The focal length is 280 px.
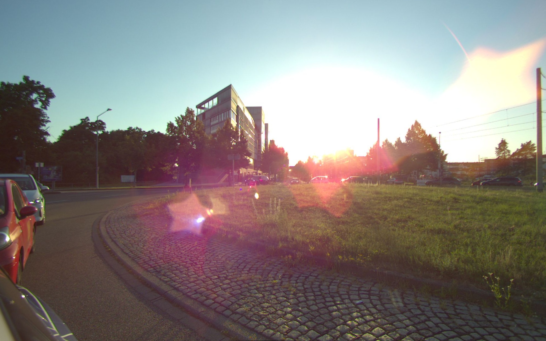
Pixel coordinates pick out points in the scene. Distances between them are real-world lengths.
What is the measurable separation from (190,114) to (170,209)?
137ft

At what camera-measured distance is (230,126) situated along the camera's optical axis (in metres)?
55.3

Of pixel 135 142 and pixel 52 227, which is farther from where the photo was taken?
pixel 135 142

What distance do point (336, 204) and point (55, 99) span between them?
48.6 m

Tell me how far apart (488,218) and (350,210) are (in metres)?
3.51

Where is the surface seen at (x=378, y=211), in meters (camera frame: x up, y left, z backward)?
(-1.22, -3.28, -8.49)

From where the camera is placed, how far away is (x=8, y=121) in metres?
39.4

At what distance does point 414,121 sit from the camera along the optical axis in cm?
6942

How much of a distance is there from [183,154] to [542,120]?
1638 inches

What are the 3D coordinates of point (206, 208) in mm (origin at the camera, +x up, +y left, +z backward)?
(-1385, 2268, -10360)

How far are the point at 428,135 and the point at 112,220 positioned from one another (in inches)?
2873

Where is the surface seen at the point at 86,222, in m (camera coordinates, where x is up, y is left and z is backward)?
(-1.63, 5.77, -8.97)

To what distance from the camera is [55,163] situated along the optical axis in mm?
46644

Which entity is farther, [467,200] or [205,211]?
[467,200]

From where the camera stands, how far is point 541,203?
9.67 m

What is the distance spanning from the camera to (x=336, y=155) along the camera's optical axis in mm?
57104

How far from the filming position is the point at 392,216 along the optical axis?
7.65 m

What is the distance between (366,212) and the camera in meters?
8.70

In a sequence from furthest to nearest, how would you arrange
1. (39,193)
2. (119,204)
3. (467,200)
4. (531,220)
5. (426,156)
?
(426,156) > (119,204) > (467,200) > (39,193) > (531,220)

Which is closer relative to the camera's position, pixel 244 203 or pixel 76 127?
pixel 244 203

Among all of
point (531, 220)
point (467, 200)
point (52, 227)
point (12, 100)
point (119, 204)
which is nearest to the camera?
point (531, 220)

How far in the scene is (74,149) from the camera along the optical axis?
58047mm

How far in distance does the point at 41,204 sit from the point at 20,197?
4524mm
